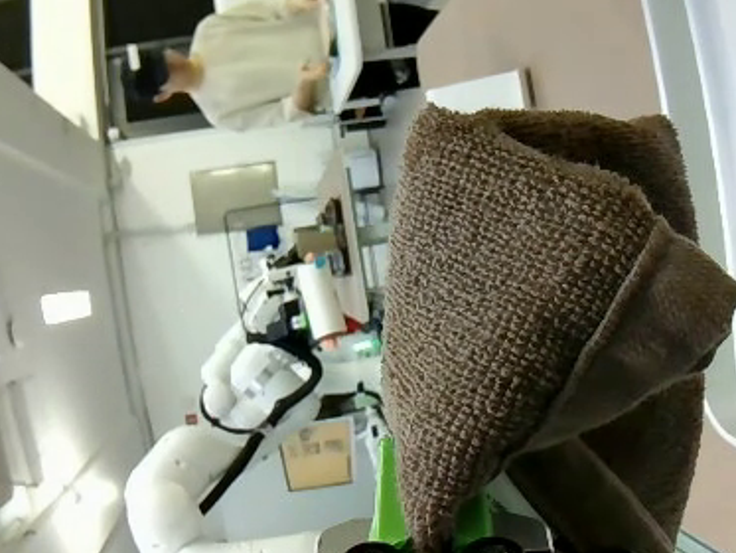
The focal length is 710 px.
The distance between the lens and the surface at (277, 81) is 236.9 centimetres.
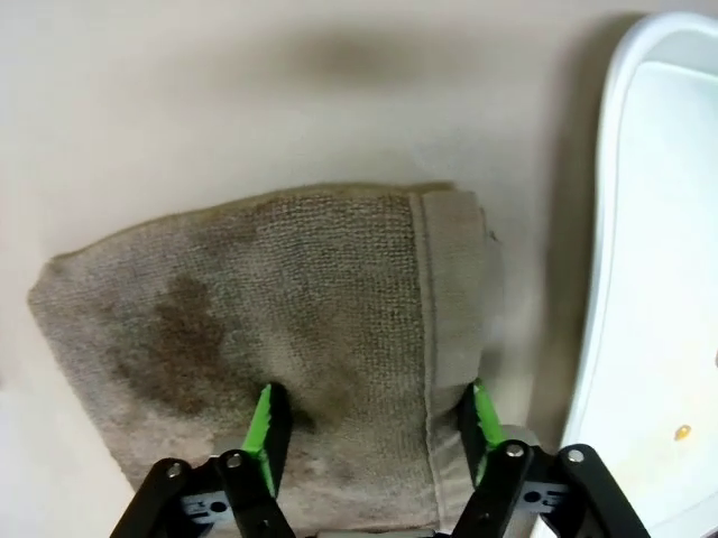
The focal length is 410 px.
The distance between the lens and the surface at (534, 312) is 14.5 centimetres.
